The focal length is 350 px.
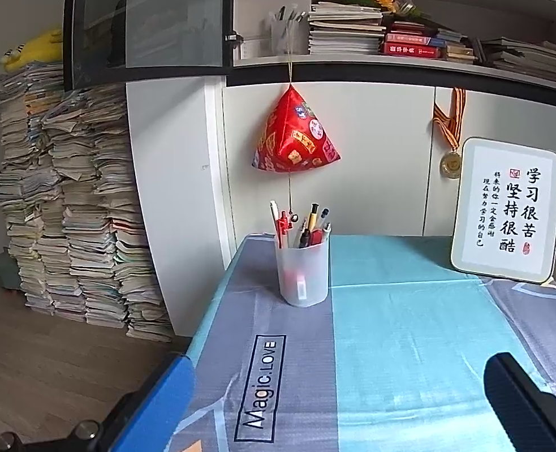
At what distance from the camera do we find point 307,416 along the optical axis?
0.310 m

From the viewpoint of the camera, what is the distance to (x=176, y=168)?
86.3 centimetres

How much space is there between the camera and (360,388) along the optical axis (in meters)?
0.339

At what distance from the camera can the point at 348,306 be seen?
47.7 cm

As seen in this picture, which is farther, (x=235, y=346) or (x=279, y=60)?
(x=279, y=60)

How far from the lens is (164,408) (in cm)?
8.8

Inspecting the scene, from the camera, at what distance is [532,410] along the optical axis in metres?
0.060

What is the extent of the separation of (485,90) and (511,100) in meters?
0.074

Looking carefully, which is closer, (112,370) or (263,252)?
(263,252)

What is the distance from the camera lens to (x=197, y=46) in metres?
0.668

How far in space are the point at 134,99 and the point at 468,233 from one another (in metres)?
0.828

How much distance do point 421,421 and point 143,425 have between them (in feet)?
1.006

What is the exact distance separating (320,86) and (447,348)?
0.644m

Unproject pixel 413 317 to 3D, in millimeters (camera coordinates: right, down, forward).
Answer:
(183, 125, 438)

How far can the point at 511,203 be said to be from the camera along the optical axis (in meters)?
0.494

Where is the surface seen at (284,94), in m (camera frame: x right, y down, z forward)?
(0.007, -0.307, 0.776)

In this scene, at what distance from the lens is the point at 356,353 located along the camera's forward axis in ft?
1.278

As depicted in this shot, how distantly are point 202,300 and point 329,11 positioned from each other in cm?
88.2

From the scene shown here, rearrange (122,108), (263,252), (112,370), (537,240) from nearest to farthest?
1. (537,240)
2. (263,252)
3. (122,108)
4. (112,370)

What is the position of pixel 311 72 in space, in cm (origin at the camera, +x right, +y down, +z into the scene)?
(6.8, -37.5, 78.9)

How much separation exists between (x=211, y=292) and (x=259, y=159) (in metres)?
0.423

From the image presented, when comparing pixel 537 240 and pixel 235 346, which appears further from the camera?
pixel 537 240

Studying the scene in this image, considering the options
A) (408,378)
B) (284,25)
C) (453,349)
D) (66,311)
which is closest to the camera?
(408,378)
